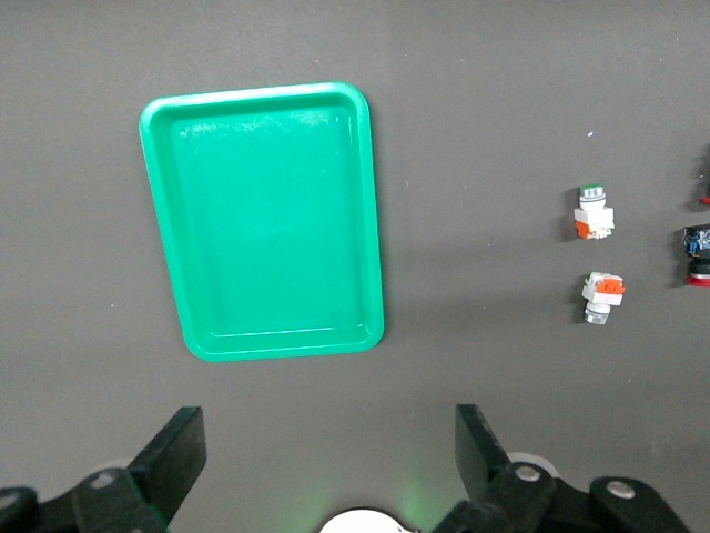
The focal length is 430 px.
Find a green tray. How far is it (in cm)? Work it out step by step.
Pixel: (261, 94)
Endpoints: (252, 89), (276, 358)
Size in pixels = √((276 − 252)² + (358 − 89)²) = 270 px
Actual size ≈ 33.2 cm
Depth = focal length × actual size ÷ size in pixels = 430 × 33.2 ÷ 270 = 52.9 cm
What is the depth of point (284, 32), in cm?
48.3
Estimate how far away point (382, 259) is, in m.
0.56
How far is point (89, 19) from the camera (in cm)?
48.0
